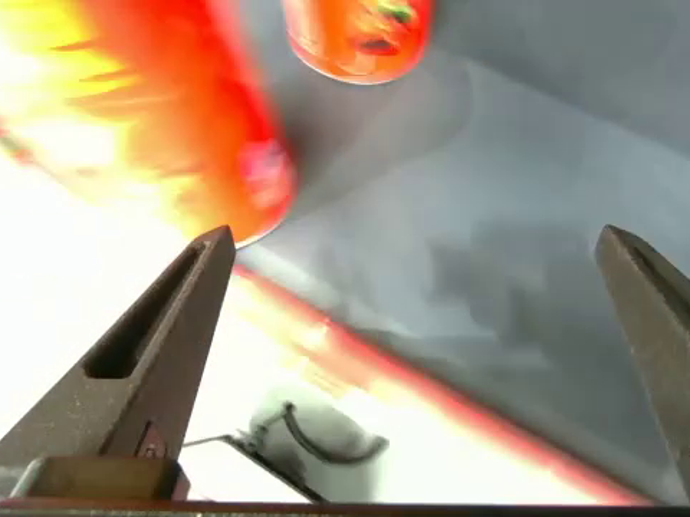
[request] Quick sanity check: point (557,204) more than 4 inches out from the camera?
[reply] Yes
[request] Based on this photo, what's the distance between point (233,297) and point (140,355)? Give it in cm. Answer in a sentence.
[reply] The distance separating point (233,297) and point (140,355) is roughly 12.4 centimeters.
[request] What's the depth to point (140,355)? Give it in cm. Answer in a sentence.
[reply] The camera is separated from point (140,355) by 8.7 centimeters.
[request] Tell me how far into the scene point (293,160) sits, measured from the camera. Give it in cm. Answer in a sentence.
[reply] The distance between the lens and point (293,160) is 23.0 centimeters.
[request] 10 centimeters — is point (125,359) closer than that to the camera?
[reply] Yes
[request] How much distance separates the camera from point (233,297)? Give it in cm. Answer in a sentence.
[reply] Point (233,297) appears at a camera distance of 21.1 centimeters.
